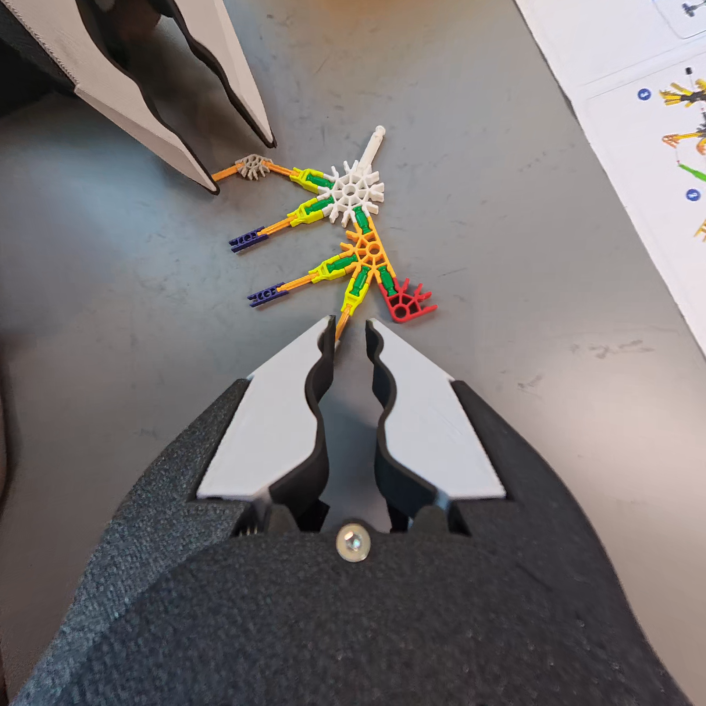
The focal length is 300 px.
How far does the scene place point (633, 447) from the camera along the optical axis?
142 mm

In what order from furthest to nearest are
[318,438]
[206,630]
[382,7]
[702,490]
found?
[382,7] → [702,490] → [318,438] → [206,630]

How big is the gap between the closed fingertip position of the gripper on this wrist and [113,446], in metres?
0.15

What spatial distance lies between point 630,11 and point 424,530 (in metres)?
0.29

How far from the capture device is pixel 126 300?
180 millimetres

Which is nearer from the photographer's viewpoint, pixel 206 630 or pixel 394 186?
pixel 206 630

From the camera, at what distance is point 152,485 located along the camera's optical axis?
6.5 cm

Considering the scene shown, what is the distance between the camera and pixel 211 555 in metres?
0.05

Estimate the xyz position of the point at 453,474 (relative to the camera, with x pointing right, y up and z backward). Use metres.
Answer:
(0.023, -0.028, -0.068)

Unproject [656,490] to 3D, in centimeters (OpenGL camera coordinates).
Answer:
(14.2, -6.4, -13.9)

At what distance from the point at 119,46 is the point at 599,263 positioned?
0.33 meters

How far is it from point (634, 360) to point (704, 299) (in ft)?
0.15

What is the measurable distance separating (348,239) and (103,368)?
16.4 cm

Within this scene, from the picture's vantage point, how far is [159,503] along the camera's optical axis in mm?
61

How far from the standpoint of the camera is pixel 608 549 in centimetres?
13.8

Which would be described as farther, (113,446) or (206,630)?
(113,446)

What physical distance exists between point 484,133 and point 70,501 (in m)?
0.31

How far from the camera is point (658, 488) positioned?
13.9cm

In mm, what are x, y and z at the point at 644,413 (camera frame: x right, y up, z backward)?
(141, -29, -143)

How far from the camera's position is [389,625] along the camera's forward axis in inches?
1.68

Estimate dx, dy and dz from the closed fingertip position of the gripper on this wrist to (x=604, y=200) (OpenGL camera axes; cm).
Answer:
(13.4, 6.7, -0.5)

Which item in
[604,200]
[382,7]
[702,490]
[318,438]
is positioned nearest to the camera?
[318,438]

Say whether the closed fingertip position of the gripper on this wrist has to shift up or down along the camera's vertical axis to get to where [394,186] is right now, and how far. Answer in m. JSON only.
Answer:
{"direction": "up", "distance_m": 0.082}

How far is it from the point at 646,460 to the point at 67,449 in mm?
307

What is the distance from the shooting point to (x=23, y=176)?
0.20 meters

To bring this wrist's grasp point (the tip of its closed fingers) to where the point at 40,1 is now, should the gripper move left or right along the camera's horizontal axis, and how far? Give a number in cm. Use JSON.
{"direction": "left", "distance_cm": 12.6}

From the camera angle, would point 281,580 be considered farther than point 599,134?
No
